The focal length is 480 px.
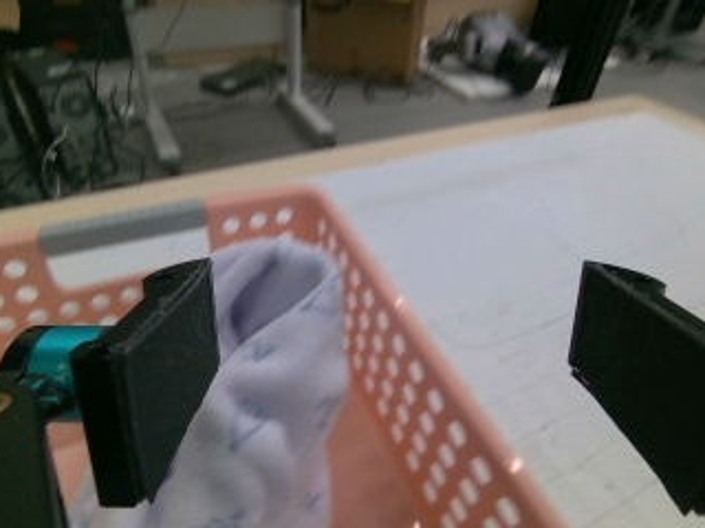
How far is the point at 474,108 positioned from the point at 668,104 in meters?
1.031

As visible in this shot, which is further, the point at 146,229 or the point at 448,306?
the point at 448,306

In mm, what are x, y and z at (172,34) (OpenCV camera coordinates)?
(-651, -834, 1718)

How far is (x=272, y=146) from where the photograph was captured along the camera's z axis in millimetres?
1802

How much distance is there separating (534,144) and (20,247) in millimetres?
482

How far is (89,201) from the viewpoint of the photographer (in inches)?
15.99

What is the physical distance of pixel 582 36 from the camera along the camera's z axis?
4.358 feet

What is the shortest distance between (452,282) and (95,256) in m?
0.257

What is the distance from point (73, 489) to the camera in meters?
0.220

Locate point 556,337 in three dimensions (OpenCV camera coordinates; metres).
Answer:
(0.132, 0.048, 0.311)

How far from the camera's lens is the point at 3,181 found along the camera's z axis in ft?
4.374

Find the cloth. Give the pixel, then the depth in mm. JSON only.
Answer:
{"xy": [274, 364], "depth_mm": 175}

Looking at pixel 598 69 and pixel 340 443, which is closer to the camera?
pixel 340 443

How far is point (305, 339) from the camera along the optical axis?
0.183m

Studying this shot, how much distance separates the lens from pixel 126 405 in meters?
0.067

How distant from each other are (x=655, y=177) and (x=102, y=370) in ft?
1.818

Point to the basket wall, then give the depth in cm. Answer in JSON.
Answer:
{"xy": [410, 372], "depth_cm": 21.0}

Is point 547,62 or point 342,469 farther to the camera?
point 547,62

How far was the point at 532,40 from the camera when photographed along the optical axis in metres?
2.913
